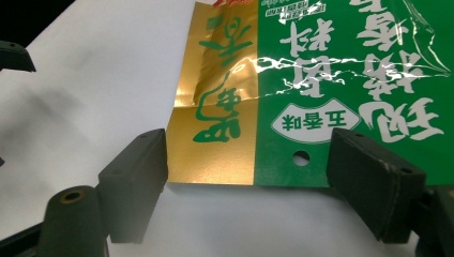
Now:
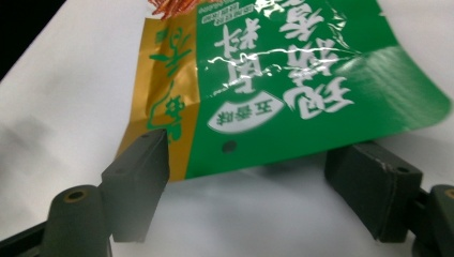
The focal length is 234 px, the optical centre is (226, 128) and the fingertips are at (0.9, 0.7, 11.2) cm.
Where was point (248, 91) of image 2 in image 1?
[316, 96]
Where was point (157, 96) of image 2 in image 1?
[209, 85]
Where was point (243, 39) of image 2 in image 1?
[313, 39]
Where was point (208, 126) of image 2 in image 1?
[272, 129]
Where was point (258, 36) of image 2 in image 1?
[331, 39]
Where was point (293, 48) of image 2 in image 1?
[372, 57]
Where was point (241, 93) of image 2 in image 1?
[308, 97]
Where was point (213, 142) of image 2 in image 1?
[280, 149]
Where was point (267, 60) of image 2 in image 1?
[339, 65]
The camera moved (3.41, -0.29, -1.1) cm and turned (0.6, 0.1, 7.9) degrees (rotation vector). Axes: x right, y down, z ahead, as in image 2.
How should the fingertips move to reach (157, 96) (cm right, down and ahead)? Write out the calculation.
In image 1: (209, 85)
Lens distortion: small
Corrected for the turn = (209, 85) rotated by (-0.6, -0.1, -7.9) degrees = (203, 90)
Disparity in x = 203 − 157 = 46 px
Pixels from centre = 203 − 226 = -23 px
Depth = (focal length × move right − pixels from centre × move ahead) / disparity = (234 × 3.41 − (-23) × (-1.1)) / 46 = (797.94 − 25.3) / 46 = 772.64 / 46 = 16.8 cm
Right of the camera = (x − centre x) × depth / focal length = (157 − 226) × 16.8 / 234 = -5.0 cm
Down from the camera = (y − centre y) × depth / focal length = (96 − 128) × 16.8 / 234 = -2.3 cm
Offset = (right, down, depth) − fingertips = (-5.0, -2.3, 16.8) − (0.9, 0.7, 11.2) = (-5.9, -3.0, 5.6) cm
Would the fingertips close on that exact spot? no
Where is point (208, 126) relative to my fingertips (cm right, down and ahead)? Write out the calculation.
In image 1: (272, 129)
Lens distortion: small
Corrected for the turn = (272, 129) rotated by (-0.6, -0.1, -7.9) degrees = (271, 125)
Disparity in x = 271 − 208 = 63 px
Pixels from centre = 271 − 226 = 45 px
Depth = (focal length × move right − pixels from centre × move ahead) / disparity = (234 × 3.41 − 45 × (-1.1)) / 63 = (797.94 − (-49.5)) / 63 = 847.44 / 63 = 13.5 cm
Right of the camera = (x − centre x) × depth / focal length = (208 − 226) × 13.5 / 234 = -1.0 cm
Down from the camera = (y − centre y) × depth / focal length = (126 − 128) × 13.5 / 234 = -0.1 cm
Offset = (right, down, depth) − fingertips = (-1.0, -0.1, 13.5) − (0.9, 0.7, 11.2) = (-1.9, -0.8, 2.3) cm
Would the fingertips close on that exact spot? no
